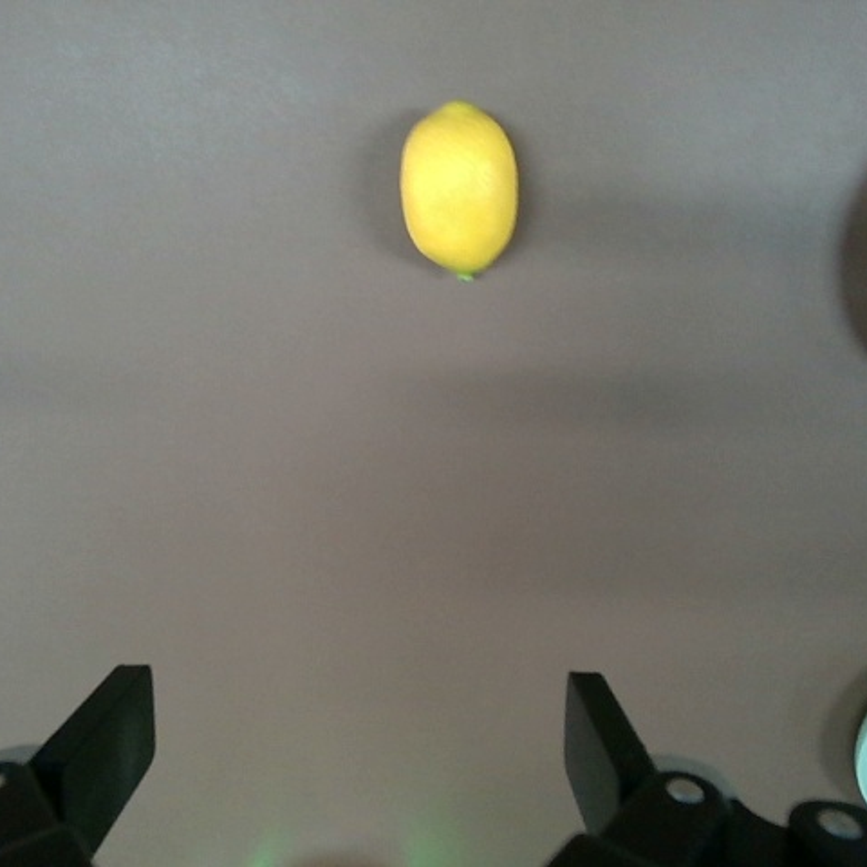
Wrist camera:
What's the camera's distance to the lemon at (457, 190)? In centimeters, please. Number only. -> 35.5
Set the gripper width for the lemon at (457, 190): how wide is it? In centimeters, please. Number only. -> 6.3
